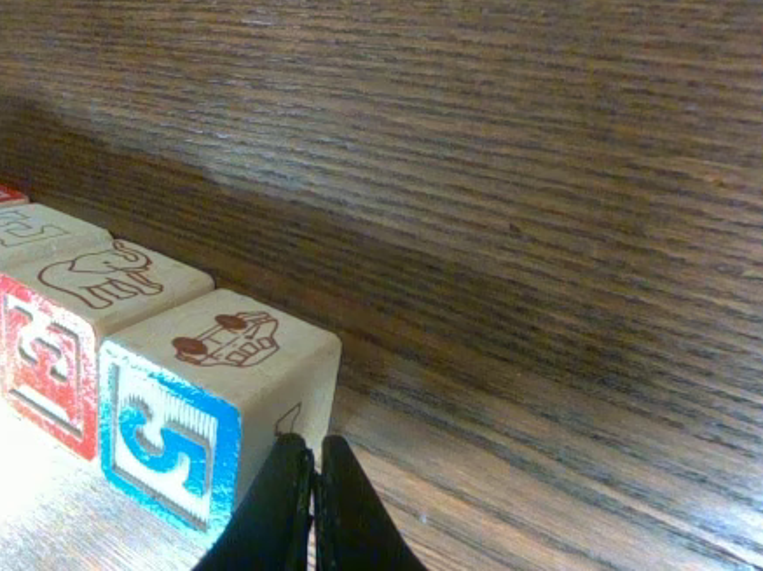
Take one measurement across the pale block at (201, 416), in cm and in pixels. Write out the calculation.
Physical size ≈ 4.1 cm
Edges: (162, 514), (250, 299)
Size in the image = sqrt((250 - 162)^2 + (514 - 299)^2) = 232 px
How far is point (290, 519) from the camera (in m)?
0.066
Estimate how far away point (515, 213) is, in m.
0.085
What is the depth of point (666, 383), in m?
0.080
